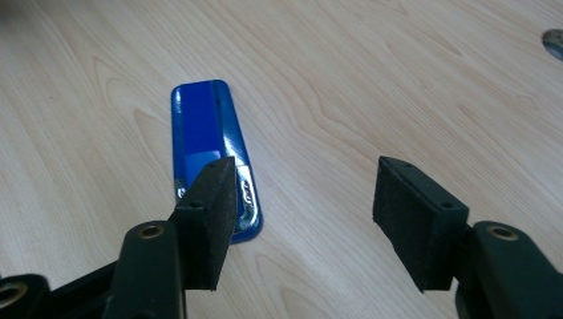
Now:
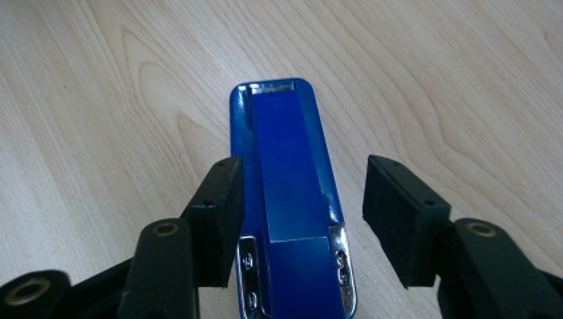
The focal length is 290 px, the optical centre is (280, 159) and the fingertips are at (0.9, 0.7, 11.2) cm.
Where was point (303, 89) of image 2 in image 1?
[220, 86]
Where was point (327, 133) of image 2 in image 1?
[240, 114]
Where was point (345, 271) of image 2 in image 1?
[249, 193]
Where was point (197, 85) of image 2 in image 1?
[148, 91]
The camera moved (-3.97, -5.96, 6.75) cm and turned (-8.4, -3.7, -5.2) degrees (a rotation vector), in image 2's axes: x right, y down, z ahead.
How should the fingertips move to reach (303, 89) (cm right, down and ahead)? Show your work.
Match in image 1: (220, 86)
Lens distortion: small
Without the rotation = (220, 86) rotated by (8.4, 3.7, 5.2) degrees = (246, 35)
Disparity in x = 246 - 303 = -57 px
Pixels from centre = 246 - 280 = -34 px
Depth = (focal length × move right - pixels from centre × move ahead) / disparity = (290 × (-3.97) - (-34) × 6.75) / (-57) = (-1151.3 - (-229.5)) / (-57) = -921.8 / (-57) = 16.2 cm
Right of the camera = (x - centre x) × depth / focal length = (303 - 280) × 16.2 / 290 = 1.3 cm
Down from the camera = (y - centre y) × depth / focal length = (89 - 159) × 16.2 / 290 = -3.9 cm
From the fingertips = (right, down, depth) - fingertips = (1.3, -3.9, 16.2) - (0.9, 0.7, 11.2) = (0.4, -4.6, 5.0) cm
Between the fingers? no
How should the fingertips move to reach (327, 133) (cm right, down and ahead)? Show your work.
Match in image 1: (240, 114)
Lens distortion: small
Without the rotation = (240, 114) rotated by (8.4, 3.7, 5.2) degrees = (264, 67)
Disparity in y = 67 - 133 = -66 px
Pixels from centre = 67 - 159 = -92 px
Depth = (focal length × move down - pixels from centre × move ahead) / disparity = (290 × (-5.96) - (-92) × 6.75) / (-66) = (-1728.4 - (-621)) / (-66) = -1107.4 / (-66) = 16.8 cm
Right of the camera = (x - centre x) × depth / focal length = (327 - 280) × 16.8 / 290 = 2.7 cm
Down from the camera = (y - centre y) × depth / focal length = (133 - 159) × 16.8 / 290 = -1.5 cm
From the fingertips = (right, down, depth) - fingertips = (2.7, -1.5, 16.8) - (0.9, 0.7, 11.2) = (1.8, -2.2, 5.6) cm
Between the fingers? no
